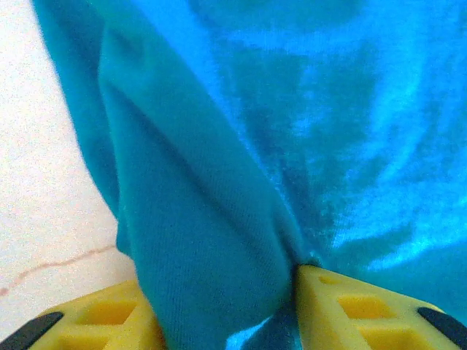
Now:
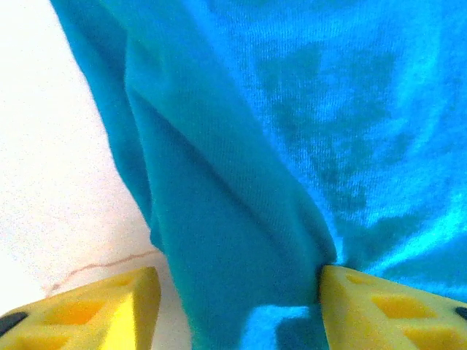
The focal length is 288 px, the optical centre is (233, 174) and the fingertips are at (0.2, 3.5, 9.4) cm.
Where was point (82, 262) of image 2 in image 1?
[35, 261]
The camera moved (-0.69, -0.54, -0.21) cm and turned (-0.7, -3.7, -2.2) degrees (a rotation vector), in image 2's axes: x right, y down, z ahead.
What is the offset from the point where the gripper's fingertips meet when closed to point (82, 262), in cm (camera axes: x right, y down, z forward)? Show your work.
In image 1: (35, 261)
Lens distortion: small
Corrected for the turn = (35, 261) rotated by (0.7, 3.7, 2.2) degrees = (59, 247)
Disparity in x = 59 - 82 = -23 px
Pixels from centre = 59 - 233 = -174 px
Depth = (focal length * move right - pixels from centre * move ahead) / disparity = (288 * (-0.69) - (-174) * (-0.21)) / (-23) = (-198.72 - 36.54) / (-23) = -235.26 / (-23) = 10.2 cm
Right of the camera = (x - centre x) * depth / focal length = (82 - 233) * 10.2 / 288 = -5.3 cm
Down from the camera = (y - centre y) * depth / focal length = (262 - 174) * 10.2 / 288 = 3.1 cm
From the fingertips = (right, down, depth) - fingertips = (-5.3, 3.1, 10.2) - (0.2, 3.5, 9.4) = (-5.5, -0.4, 0.8) cm
Between the fingers? no
